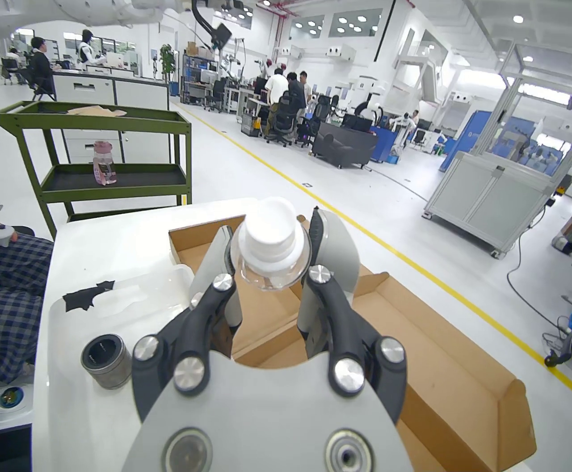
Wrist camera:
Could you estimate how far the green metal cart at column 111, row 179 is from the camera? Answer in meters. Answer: I'd estimate 1.083 m.
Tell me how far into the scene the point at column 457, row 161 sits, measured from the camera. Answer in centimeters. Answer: Around 208.7 cm.
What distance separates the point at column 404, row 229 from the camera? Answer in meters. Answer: Roughly 2.130 m.
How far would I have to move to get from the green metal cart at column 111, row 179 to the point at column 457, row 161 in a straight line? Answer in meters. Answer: Best guess: 2.924 m.
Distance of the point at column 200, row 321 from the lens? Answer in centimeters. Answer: Roughly 7.3 cm.
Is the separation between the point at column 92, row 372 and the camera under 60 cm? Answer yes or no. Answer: yes
